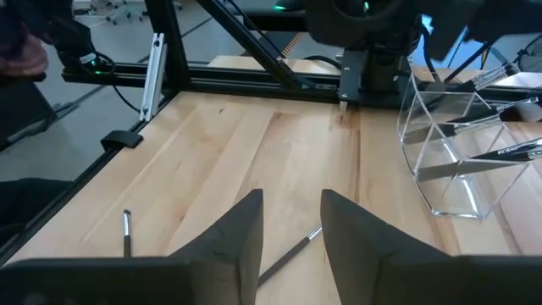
Prompt: Let me know the depth of the spot at pixel (311, 125). (Unit: metres) Number only.
Response: 0.416

Prompt: Where along the depth axis is the spot at pixel (443, 249), counting from the camera in metres? Number only.
Response: 0.256

Prompt: Can you measure the spot at pixel (52, 224) to the spot at pixel (399, 21) in metres? Number only.
Response: 0.487

Prompt: What's the depth of the spot at pixel (52, 224) in this frame in metres? Number only.
Response: 0.298

Prompt: distance camera the spot at pixel (206, 186)
(Unit: metres) Number only.
Response: 0.331

Prompt: The spot at pixel (311, 125) from the spot at pixel (443, 249), distance in metres? Number only.
Response: 0.231

Prompt: How far from the camera would you say the spot at pixel (399, 21) is in metres? Number only.
Response: 0.361

Prompt: What is the depth value of the spot at pixel (243, 114) in metres? Number only.
Response: 0.450

